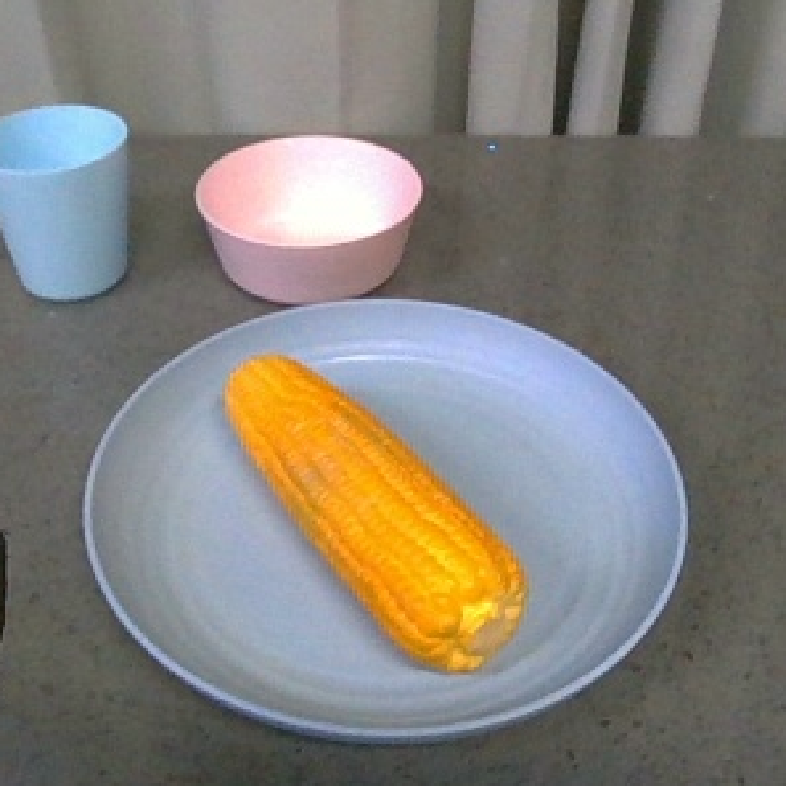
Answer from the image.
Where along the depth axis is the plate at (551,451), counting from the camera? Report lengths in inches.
17.6 inches

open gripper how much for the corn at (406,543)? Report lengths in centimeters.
4.8 centimeters

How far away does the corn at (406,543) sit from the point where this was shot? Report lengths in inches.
13.8 inches

